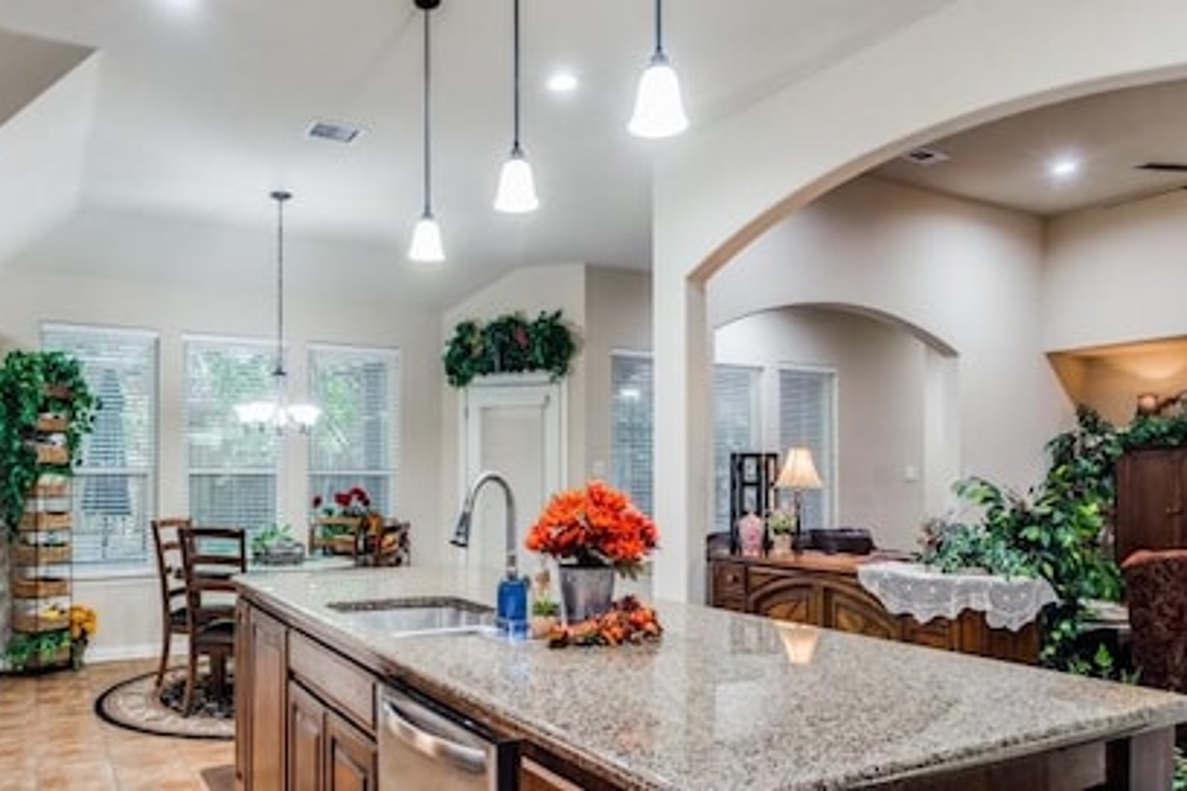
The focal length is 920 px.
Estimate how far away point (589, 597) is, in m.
2.188
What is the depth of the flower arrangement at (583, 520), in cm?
213.1
